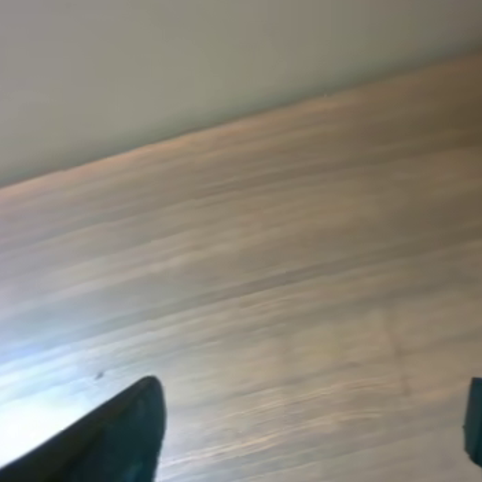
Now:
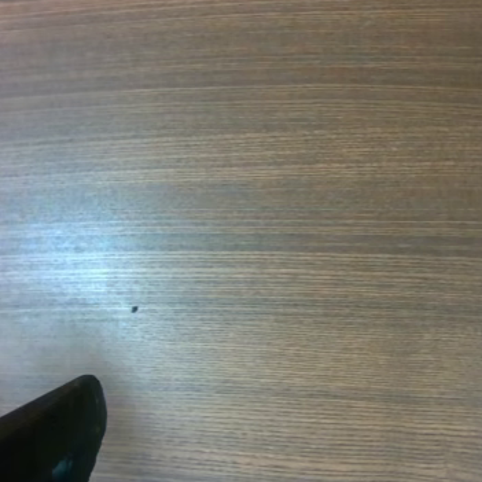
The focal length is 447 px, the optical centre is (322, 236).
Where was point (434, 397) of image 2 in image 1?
[312, 372]
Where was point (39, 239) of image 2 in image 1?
[18, 350]
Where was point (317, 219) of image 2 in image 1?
[213, 281]
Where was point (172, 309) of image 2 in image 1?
[125, 369]
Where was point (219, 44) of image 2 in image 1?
[129, 190]
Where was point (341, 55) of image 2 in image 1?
[209, 179]
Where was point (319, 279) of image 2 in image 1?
[222, 319]
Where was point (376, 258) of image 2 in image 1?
[256, 296]
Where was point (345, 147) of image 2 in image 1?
[223, 233]
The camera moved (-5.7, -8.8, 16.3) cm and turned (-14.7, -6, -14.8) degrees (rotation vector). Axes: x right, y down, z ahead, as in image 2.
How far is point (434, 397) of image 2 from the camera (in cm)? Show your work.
Match in image 1: (312, 372)
Lens distortion: small
Without the rotation = (312, 372) rotated by (14.7, 6, 14.8) degrees = (339, 254)
Shift in y = 254 - 397 = -143 px
Pixels from centre = 254 - 236 = 18 px
Depth = (focal length × move down - pixels from centre × move ahead) / shift = (447 × (-8.8) - 18 × 16.3) / (-143) = (-3933.6 - 293.4) / (-143) = -4227 / (-143) = 29.6 cm
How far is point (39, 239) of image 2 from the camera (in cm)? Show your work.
Match in image 1: (18, 350)
Lens distortion: small
Without the rotation = (18, 350) rotated by (14.7, 6, 14.8) degrees = (81, 162)
Shift in y = 162 - 239 = -77 px
Pixels from centre = 162 - 236 = -74 px
Depth = (focal length × move down - pixels from centre × move ahead) / shift = (447 × (-8.8) - (-74) × 16.3) / (-77) = (-3933.6 - (-1206.2)) / (-77) = -2727.4 / (-77) = 35.4 cm
